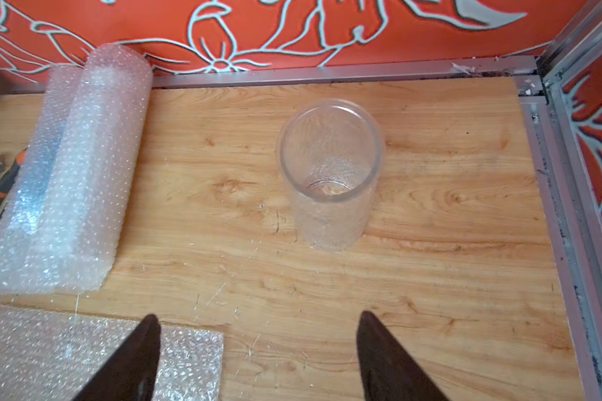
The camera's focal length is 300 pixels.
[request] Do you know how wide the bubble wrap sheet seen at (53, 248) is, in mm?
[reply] 154
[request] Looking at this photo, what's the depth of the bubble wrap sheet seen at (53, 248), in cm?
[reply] 34
